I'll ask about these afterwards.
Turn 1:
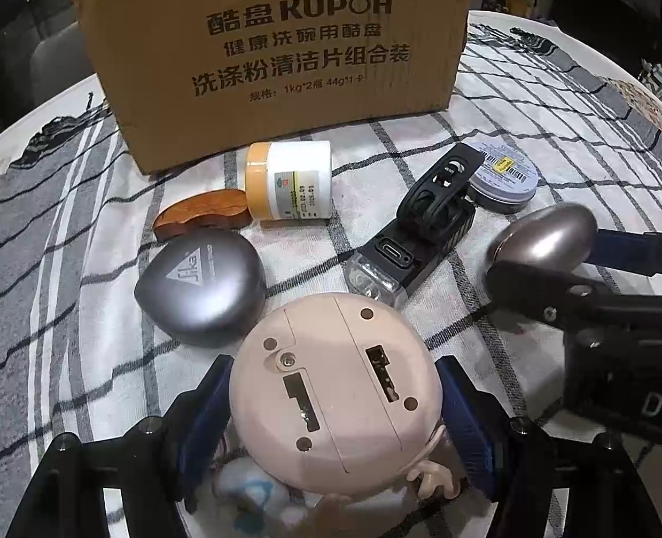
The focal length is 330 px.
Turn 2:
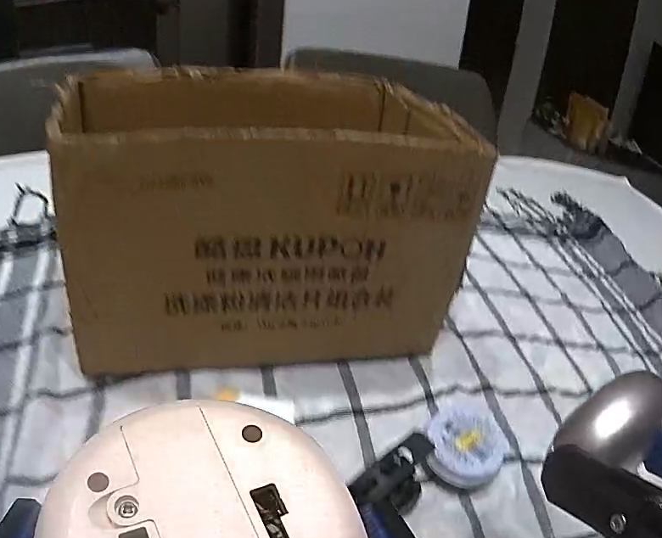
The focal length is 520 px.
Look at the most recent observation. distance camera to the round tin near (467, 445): 0.274 meters
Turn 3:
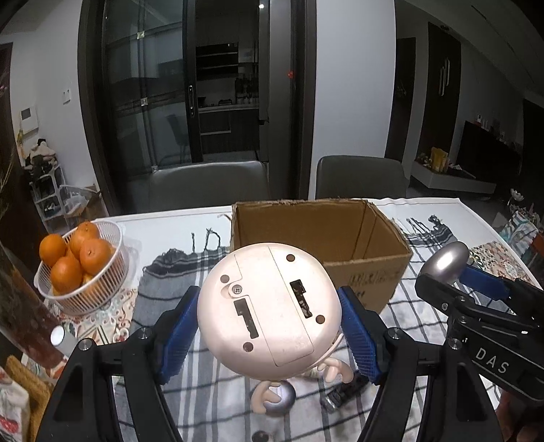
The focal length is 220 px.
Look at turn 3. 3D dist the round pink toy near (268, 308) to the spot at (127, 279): 0.440 meters
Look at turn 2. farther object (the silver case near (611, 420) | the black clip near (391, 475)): The black clip
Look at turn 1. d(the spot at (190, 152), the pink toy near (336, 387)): 0.175 meters
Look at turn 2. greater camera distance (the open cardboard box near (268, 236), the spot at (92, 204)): The open cardboard box near (268, 236)
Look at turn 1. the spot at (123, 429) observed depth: 0.111 meters
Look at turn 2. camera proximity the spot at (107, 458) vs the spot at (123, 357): The spot at (107, 458)
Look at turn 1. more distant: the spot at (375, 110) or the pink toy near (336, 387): The spot at (375, 110)
